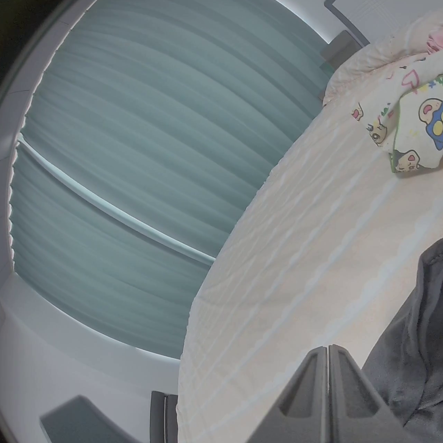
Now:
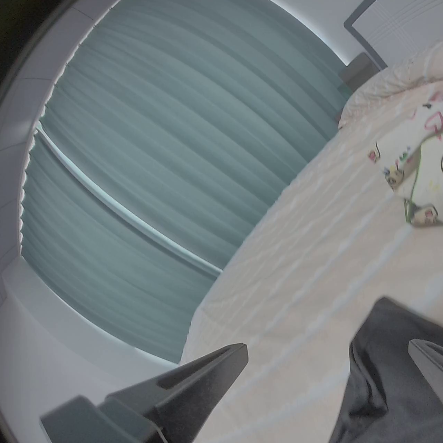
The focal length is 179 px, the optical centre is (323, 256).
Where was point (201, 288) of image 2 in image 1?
[197, 278]
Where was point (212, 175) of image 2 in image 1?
[198, 164]
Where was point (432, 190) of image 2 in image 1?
[412, 136]
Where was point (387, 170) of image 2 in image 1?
[370, 126]
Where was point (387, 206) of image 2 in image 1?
[374, 165]
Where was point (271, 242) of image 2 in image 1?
[263, 219]
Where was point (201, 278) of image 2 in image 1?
[196, 269]
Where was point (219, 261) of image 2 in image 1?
[212, 250]
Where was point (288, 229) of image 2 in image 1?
[279, 204]
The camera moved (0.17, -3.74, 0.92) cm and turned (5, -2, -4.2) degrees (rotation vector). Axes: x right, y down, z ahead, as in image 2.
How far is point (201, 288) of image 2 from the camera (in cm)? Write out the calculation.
Match in image 1: (197, 278)
Lens distortion: too large to triangulate
Depth by eye ≈ 131.0 cm
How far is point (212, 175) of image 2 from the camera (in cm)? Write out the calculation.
Match in image 1: (198, 164)
Lens distortion: too large to triangulate
Depth by eye ≈ 100.0 cm
